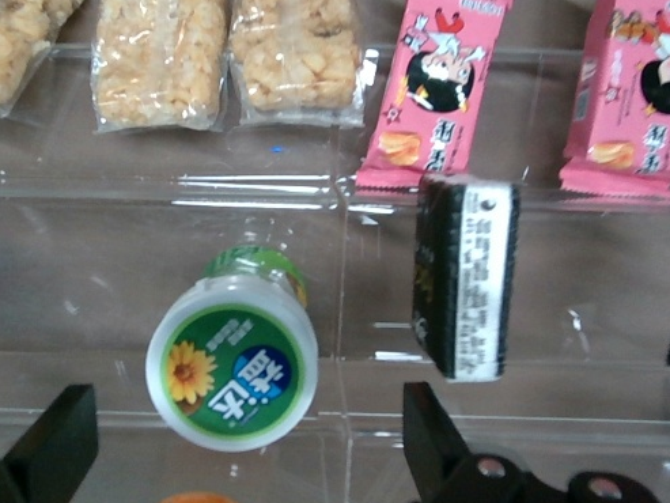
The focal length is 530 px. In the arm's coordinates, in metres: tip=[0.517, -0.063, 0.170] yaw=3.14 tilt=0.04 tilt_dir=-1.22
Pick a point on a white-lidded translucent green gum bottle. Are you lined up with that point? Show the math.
White-lidded translucent green gum bottle: at (233, 352)
Where the gripper would land: (257, 372)
Gap right in the image: about -0.008 m
Gap up in the image: about 0.007 m
Image right, in the arm's axes = (cos(yaw), sin(yaw)) = (cos(3.14), sin(3.14)) = (-1.000, 0.002)
Image up, in the arm's axes = (-sin(yaw), cos(yaw)) = (-0.002, -1.000)
Move = gap right * image right + gap up * image up = -0.008 * (-1.000, 0.002) + 0.007 * (-0.002, -1.000) = (0.008, -0.007) m
Target = tip + move = (0.517, -0.063) + (0.008, -0.007) = (0.525, -0.070) m
Length of the move = sqrt(0.008^2 + (-0.007)^2) = 0.011 m
Lined up (within 0.02 m)? 0.011 < 0.02, so yes
